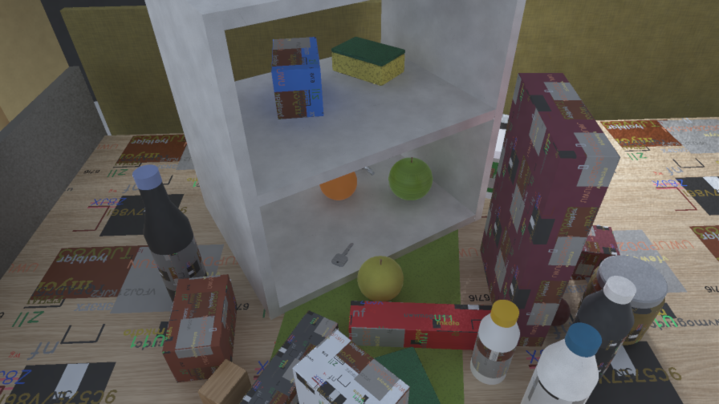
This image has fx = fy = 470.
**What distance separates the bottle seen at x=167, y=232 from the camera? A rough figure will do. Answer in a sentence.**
It's roughly 606 millimeters from the lens.

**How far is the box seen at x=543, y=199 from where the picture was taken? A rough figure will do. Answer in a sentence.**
It's 483 millimeters away.

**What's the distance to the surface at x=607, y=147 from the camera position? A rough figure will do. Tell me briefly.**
About 449 millimeters.

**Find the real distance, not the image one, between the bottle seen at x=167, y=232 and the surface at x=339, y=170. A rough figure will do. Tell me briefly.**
Best guess: 239 millimeters.

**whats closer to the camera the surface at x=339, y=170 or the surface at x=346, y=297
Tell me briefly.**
the surface at x=339, y=170

